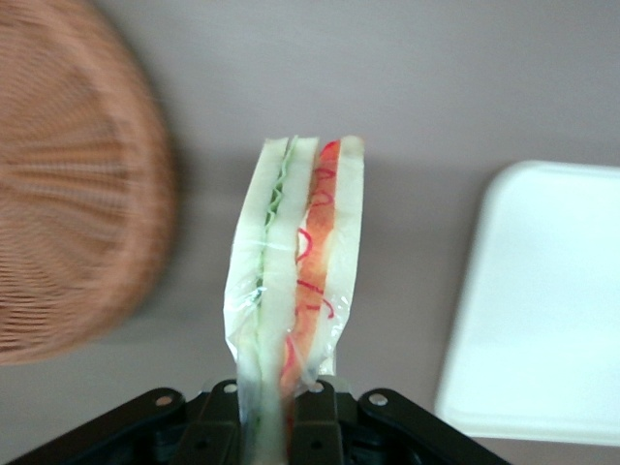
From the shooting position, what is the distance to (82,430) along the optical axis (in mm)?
97

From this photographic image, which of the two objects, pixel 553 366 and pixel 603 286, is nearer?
pixel 603 286

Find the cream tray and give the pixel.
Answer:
(542, 310)

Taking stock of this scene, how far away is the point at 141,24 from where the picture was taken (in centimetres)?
25.6

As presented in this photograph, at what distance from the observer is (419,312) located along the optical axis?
0.33 m

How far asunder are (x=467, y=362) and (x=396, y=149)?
0.21 meters

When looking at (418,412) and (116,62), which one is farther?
(116,62)

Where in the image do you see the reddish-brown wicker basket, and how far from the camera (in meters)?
(69, 212), 0.289 meters

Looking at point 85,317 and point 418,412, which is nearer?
point 418,412

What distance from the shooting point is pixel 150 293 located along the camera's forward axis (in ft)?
1.07

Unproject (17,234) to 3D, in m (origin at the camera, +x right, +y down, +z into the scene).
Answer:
(-0.233, -0.002, 0.295)

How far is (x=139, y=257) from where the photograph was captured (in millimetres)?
259

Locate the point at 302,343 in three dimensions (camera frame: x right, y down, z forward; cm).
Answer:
(-0.3, 3.3, 11.7)

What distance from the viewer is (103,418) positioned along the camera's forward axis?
10.2 centimetres

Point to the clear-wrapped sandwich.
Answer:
(296,281)

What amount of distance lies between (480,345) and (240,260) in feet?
0.97

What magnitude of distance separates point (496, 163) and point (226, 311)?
254 mm

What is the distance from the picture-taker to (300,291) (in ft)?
0.40

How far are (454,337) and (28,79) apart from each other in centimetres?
39.1

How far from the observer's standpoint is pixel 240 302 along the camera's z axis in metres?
0.12
